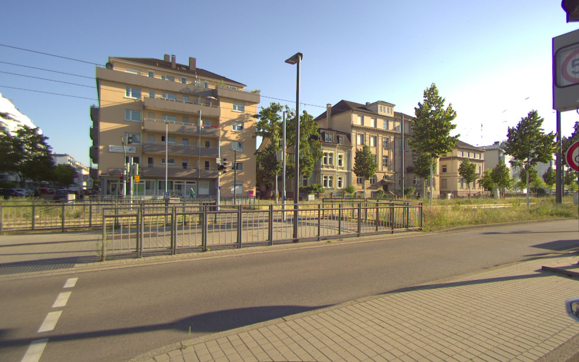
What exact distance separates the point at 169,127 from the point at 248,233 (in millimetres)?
33750

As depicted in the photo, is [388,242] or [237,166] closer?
[388,242]

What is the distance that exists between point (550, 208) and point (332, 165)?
118ft

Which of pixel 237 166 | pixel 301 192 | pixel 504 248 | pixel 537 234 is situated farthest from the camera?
pixel 301 192

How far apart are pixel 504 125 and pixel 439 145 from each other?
9766mm

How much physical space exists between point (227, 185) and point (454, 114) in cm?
3318

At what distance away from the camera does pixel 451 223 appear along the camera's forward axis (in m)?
11.0

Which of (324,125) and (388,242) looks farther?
(324,125)

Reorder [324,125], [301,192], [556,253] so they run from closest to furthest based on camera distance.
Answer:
[556,253]
[301,192]
[324,125]

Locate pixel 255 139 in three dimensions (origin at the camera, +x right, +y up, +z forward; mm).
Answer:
(-5435, 6209, 44296)

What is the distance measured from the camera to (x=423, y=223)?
1077cm

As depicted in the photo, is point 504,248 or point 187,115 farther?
point 187,115

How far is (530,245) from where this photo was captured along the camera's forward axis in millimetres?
7741

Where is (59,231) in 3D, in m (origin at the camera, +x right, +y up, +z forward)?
(-7.01, -1.39, 8.96)

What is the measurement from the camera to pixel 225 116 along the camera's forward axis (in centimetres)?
4176

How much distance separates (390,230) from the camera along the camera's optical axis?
30.8 feet

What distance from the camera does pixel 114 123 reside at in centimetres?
3598

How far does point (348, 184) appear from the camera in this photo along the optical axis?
55.0m

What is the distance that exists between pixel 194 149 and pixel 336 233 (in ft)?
114

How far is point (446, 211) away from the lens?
14.4m

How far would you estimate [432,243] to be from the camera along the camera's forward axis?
773cm

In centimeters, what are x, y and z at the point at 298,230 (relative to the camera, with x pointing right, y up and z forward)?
(20, -140, 927)

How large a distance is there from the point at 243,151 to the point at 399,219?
34.3m
